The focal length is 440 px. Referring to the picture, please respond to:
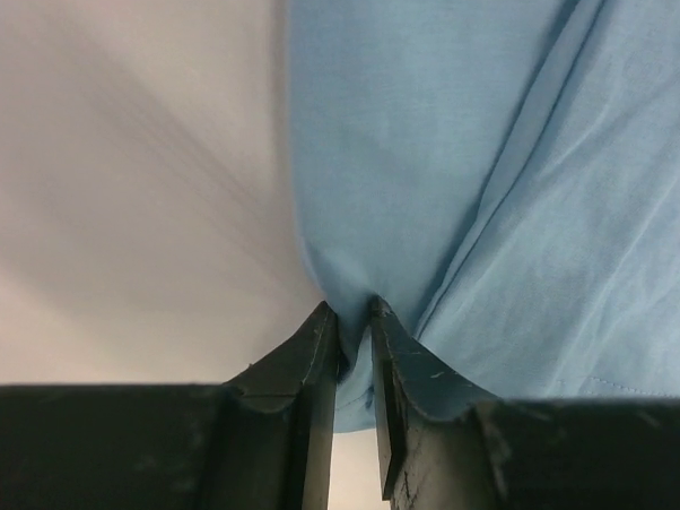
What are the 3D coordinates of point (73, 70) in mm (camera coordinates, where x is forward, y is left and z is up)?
(107, 64, 45)

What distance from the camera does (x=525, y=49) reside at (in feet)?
0.379

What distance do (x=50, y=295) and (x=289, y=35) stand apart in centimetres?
11.4

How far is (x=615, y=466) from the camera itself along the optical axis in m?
0.030

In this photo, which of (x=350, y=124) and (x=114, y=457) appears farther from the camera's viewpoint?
(x=350, y=124)

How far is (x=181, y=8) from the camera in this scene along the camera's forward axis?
100mm

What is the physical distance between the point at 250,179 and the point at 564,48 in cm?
9.2

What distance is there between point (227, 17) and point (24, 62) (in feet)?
0.167

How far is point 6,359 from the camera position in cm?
16.3

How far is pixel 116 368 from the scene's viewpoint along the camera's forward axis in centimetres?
16.6

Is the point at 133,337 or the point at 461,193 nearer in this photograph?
the point at 461,193

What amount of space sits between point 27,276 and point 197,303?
53 millimetres

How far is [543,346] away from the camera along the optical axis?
0.163 meters

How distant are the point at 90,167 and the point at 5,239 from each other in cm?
4.0

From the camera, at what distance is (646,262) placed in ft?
0.487

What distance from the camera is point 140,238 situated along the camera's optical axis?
0.134 meters

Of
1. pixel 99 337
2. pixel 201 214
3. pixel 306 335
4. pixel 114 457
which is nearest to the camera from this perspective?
pixel 114 457

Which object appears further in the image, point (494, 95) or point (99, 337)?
point (99, 337)

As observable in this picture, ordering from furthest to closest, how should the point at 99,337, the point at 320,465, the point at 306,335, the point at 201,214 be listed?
the point at 99,337, the point at 201,214, the point at 306,335, the point at 320,465

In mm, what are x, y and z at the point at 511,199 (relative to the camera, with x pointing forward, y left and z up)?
(135, -53, 17)

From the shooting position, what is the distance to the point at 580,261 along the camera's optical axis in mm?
146

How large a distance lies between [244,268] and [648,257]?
13.7 cm

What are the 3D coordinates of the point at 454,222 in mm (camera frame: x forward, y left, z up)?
(139, -36, 10)
